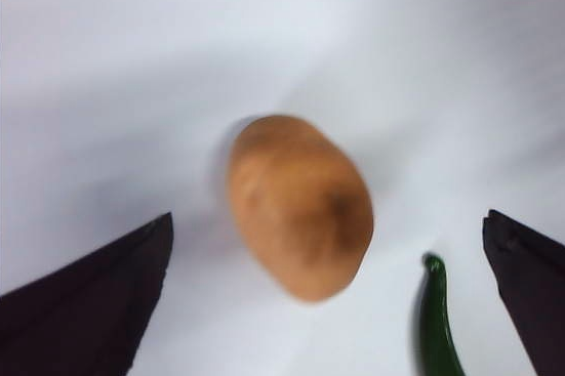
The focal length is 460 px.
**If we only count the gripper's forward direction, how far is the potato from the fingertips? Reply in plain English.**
Roughly 6.4 centimeters.

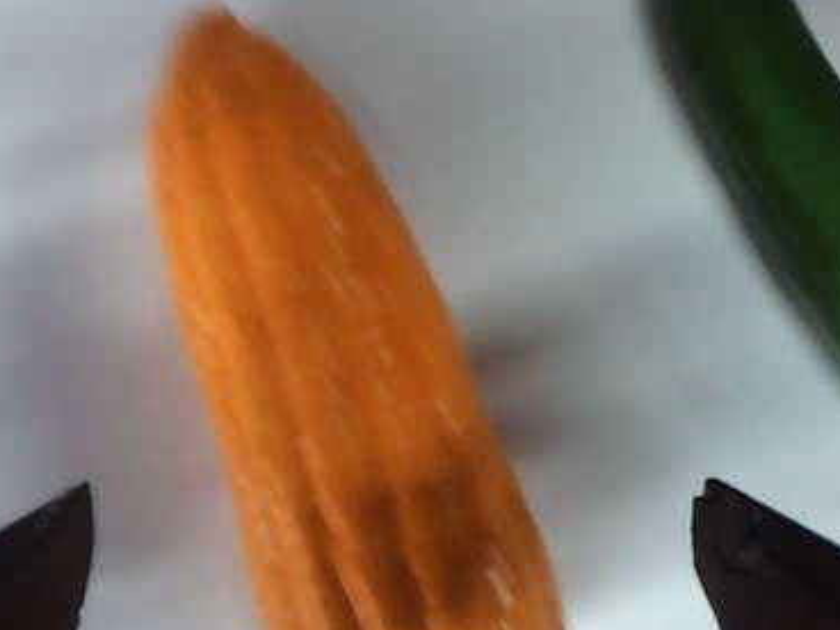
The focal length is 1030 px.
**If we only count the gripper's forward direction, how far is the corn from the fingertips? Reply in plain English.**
Roughly 2.2 centimeters.

